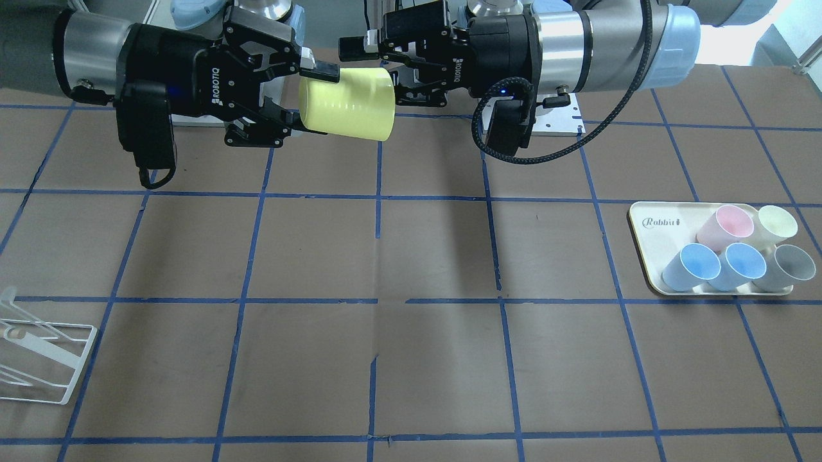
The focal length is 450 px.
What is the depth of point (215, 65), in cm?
40.4
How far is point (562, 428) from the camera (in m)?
0.75
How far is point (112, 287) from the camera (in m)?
0.84
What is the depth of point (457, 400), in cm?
77.0
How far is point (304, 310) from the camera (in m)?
0.84
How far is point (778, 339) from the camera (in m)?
0.85
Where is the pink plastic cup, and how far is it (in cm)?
(729, 225), 92.0 cm
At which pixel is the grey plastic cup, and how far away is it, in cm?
(785, 265), 88.1 cm
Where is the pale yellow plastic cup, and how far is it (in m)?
(772, 224), 0.922 m
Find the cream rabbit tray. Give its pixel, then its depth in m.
(661, 230), 0.954 m
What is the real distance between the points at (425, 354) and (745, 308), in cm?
64.0
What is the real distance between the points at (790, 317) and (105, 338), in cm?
128.6
